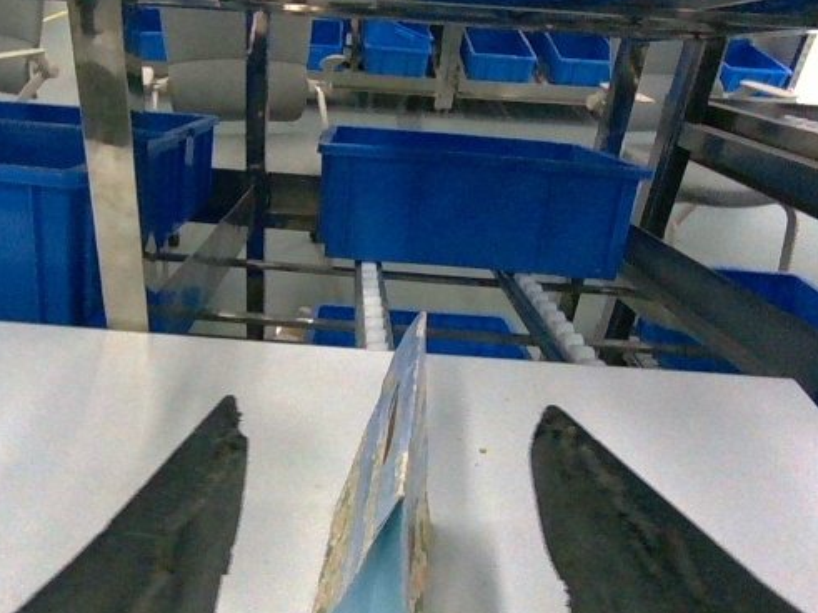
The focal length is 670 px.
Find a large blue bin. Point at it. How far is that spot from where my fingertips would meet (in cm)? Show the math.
Where the fingertips would meet: pixel (388, 416), depth: about 10.1 cm
Large blue bin: pixel (409, 197), depth: about 95.7 cm
Forward = object depth - fingertip depth = 95.7 - 10.1 = 85.6 cm
Right of the fingertips: about 10.6 cm
Down from the fingertips: about -12.2 cm
Total distance = sqrt(forward^2 + right^2 + down^2) = sqrt(85.6^2 + 10.6^2 + (-12.2)^2) = 87.1 cm
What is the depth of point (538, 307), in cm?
86.4
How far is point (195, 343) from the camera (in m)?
0.56
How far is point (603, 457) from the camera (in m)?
0.09
